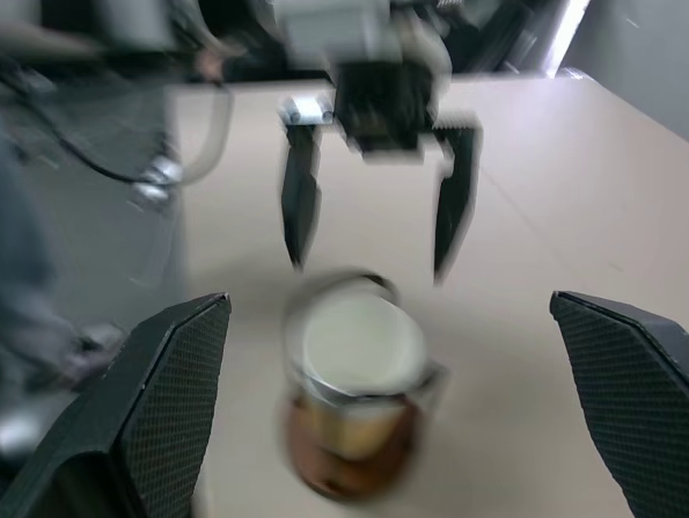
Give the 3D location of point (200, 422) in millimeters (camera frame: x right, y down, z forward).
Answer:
(-26, 29, 82)

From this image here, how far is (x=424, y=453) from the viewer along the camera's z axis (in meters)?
0.325

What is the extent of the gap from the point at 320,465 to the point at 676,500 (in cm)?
27.9

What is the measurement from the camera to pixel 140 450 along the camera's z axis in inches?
2.36

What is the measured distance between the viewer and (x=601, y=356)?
0.085 m

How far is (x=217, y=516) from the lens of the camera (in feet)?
0.963

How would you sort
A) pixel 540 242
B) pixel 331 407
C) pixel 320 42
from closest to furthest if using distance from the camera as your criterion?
pixel 320 42 → pixel 331 407 → pixel 540 242

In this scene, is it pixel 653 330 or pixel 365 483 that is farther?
pixel 365 483

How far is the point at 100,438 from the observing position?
0.185ft

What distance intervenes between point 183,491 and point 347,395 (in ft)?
0.562

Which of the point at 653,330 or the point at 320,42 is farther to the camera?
the point at 320,42

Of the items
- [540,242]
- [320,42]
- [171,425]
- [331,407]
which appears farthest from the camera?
[540,242]

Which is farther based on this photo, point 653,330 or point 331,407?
point 331,407

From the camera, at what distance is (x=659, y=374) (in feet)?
0.225

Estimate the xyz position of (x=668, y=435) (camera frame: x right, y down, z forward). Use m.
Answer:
(0.047, 0.026, 0.066)

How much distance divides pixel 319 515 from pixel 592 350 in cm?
26.4

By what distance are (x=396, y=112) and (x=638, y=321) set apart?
0.166m

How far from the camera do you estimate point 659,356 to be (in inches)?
2.77

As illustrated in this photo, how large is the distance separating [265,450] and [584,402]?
279 mm

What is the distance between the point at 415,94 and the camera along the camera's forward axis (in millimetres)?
221

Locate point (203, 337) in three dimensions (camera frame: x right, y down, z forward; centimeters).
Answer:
(-2.6, 1.5, 8.6)

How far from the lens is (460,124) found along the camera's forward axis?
0.751 ft

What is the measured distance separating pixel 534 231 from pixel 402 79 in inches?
14.69
